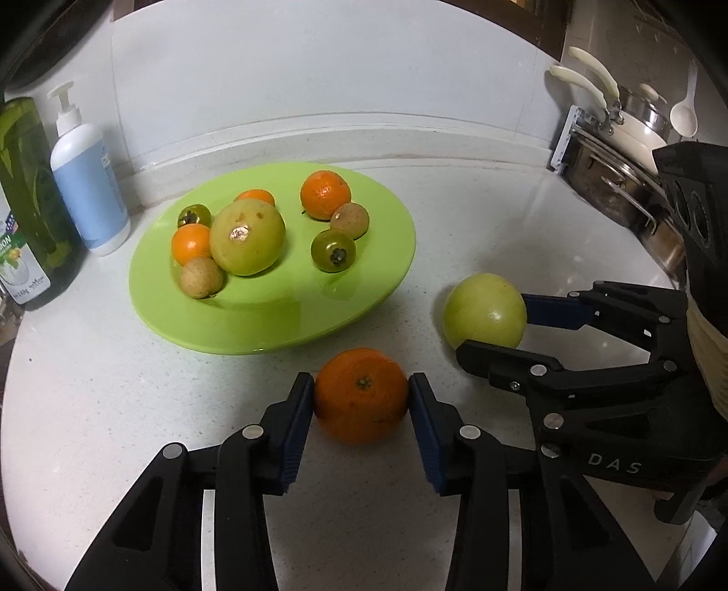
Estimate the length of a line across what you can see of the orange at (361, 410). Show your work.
Actual size ≈ 4.1 cm
Edge pixels: (358, 347), (364, 445)
Size in pixels = √((364 - 358)² + (445 - 347)²) = 98 px
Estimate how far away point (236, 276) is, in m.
0.175
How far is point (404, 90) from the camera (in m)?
0.273
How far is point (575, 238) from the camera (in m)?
0.268
